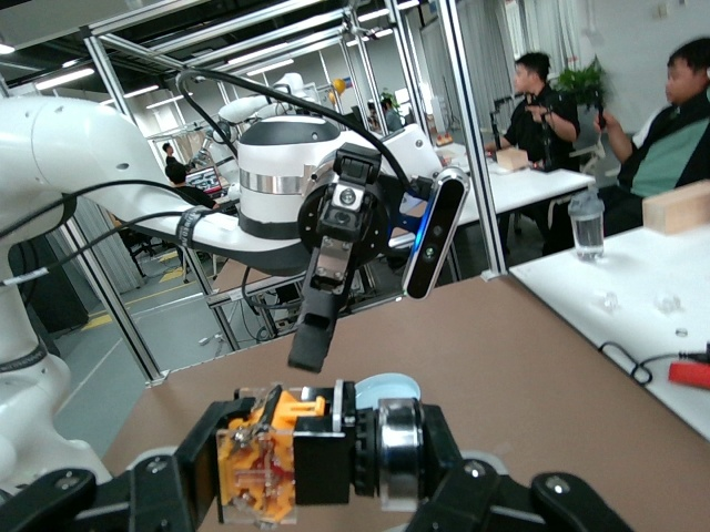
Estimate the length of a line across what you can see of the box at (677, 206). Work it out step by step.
Real span ≈ 12.7 cm
Edge pixels: (672, 191), (685, 230)
Span in the image = √((685 - 672)² + (230 - 191)²) = 41 px
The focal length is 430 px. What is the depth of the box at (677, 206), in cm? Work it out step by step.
Depth = focal length · real span / span in the image = 430 · 12.7 / 41 = 133.2 cm
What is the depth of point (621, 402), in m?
0.77
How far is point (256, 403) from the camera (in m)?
0.14
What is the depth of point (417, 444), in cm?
13.3
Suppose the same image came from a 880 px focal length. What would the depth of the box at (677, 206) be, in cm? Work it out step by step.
Depth = focal length · real span / span in the image = 880 · 12.7 / 41 = 272.6 cm
